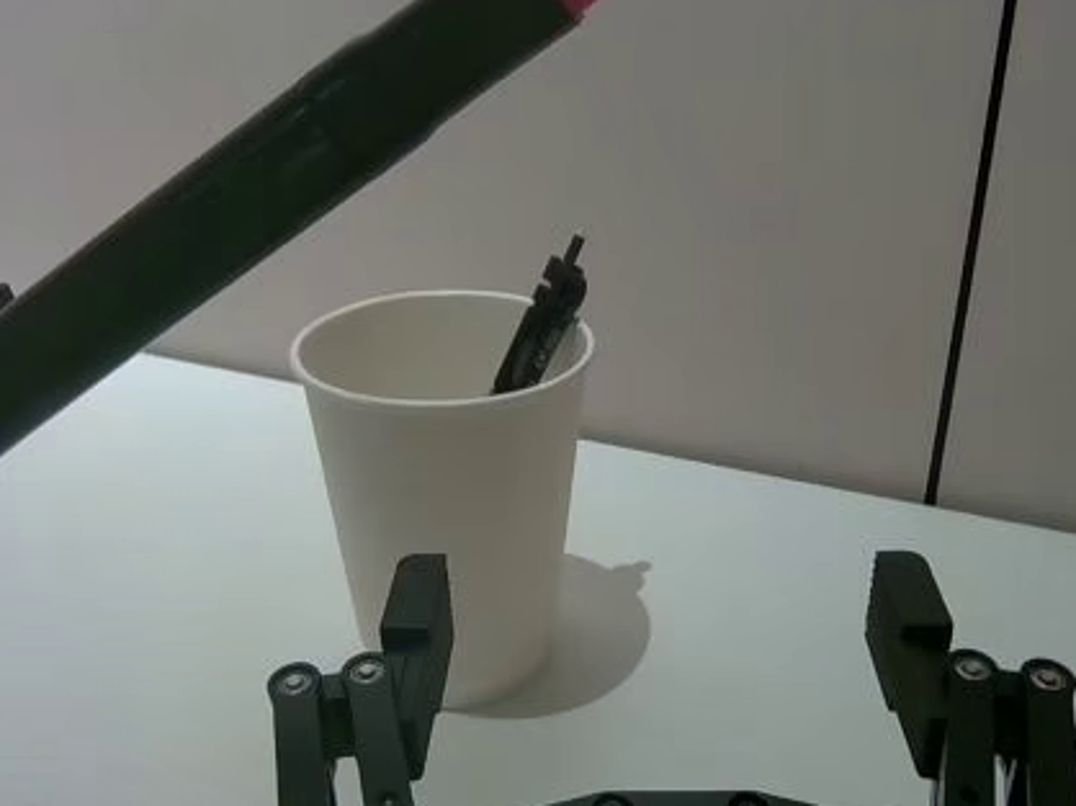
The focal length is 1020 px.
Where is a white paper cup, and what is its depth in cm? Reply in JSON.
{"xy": [441, 464], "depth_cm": 26.9}
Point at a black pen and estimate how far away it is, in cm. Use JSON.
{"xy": [559, 292], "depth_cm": 31.1}
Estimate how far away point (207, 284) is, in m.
0.129
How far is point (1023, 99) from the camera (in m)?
0.367
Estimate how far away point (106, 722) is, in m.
0.311
